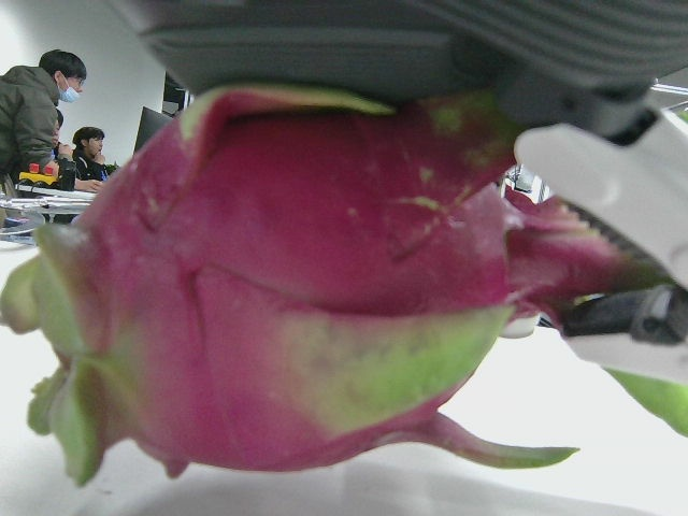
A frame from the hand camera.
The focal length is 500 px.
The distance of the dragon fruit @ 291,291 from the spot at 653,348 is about 7 cm.
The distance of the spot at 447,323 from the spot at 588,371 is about 29 cm.
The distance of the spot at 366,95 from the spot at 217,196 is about 3 cm.
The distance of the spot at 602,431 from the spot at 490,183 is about 20 cm.
